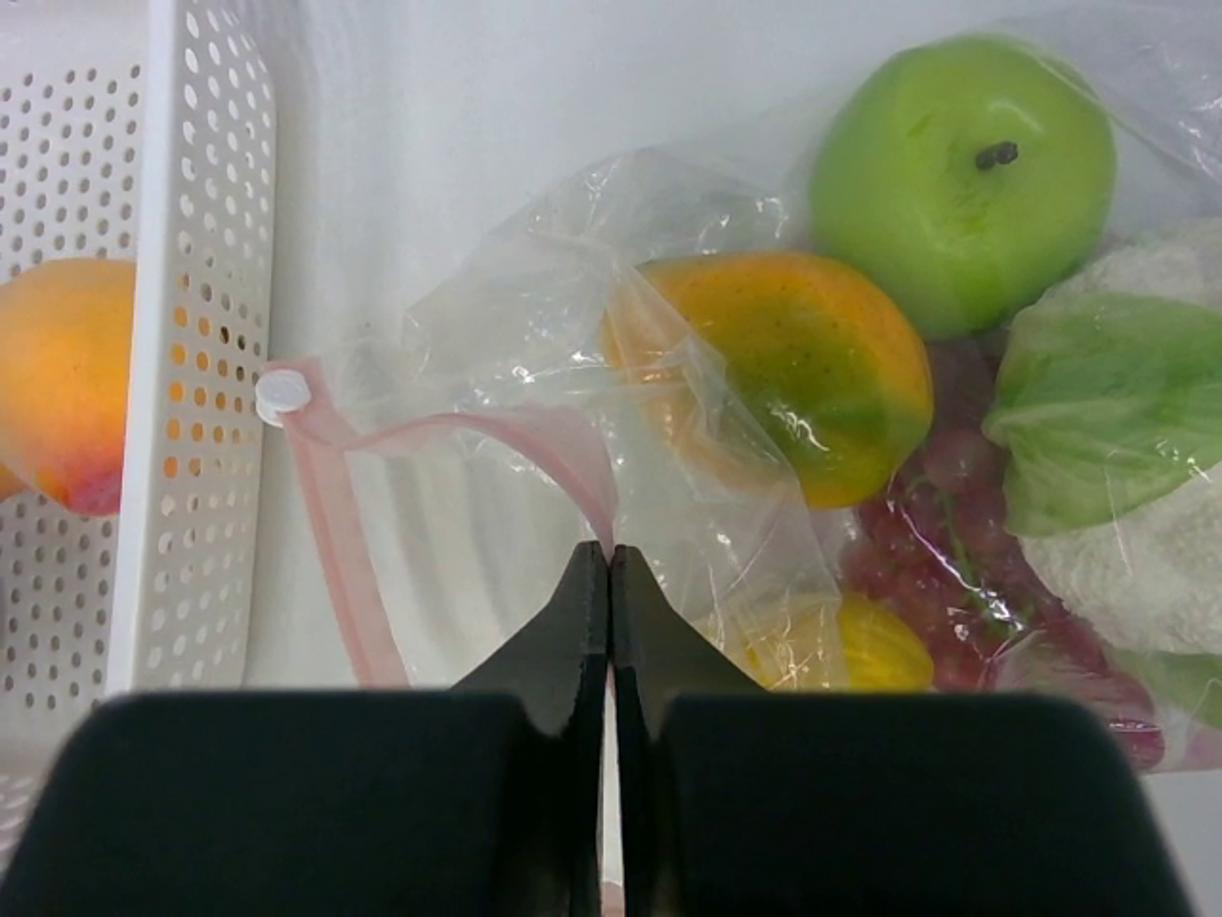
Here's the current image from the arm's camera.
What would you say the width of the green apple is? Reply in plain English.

That'd be about 2.9 inches.

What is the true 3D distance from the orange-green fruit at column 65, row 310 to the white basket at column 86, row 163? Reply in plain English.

About 5.4 inches apart.

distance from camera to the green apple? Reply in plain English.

That's 7.3 inches.

